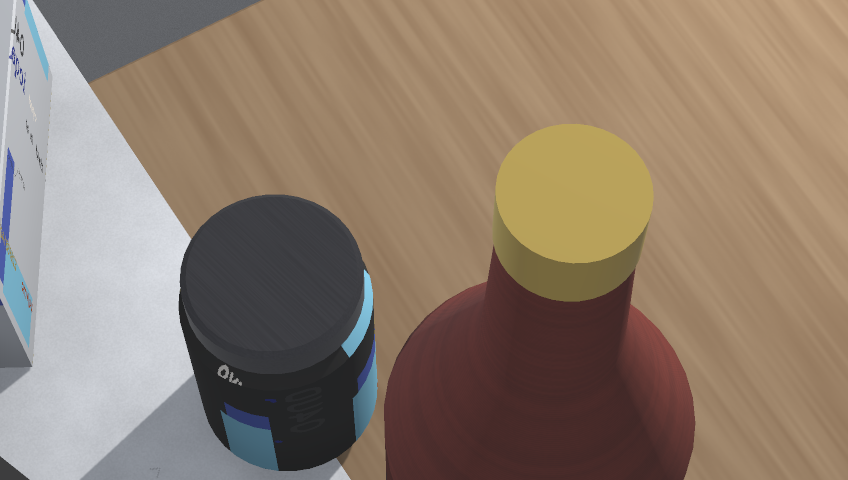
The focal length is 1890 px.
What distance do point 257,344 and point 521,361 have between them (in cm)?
18.0

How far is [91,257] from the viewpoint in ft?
2.250

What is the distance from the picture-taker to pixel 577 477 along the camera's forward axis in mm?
425

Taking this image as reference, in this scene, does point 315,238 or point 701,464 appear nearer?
point 315,238

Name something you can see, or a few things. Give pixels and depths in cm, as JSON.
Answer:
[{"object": "jar", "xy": [280, 331], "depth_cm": 56.5}]

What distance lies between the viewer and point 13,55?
64.6 centimetres

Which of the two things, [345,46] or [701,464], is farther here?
[345,46]

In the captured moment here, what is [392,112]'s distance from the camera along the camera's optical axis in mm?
716

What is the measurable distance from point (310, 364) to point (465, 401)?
0.157m

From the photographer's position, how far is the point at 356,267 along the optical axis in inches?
22.62

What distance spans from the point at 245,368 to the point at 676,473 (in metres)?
0.168

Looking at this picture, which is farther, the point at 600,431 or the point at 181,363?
the point at 181,363

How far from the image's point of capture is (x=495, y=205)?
0.359m

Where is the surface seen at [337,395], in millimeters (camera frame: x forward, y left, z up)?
(599, 27, -49)

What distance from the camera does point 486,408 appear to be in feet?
1.369

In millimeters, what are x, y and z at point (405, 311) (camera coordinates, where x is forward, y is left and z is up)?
(679, 7, -26)

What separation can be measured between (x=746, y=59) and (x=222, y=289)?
0.257 meters

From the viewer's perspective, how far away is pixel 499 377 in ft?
1.346
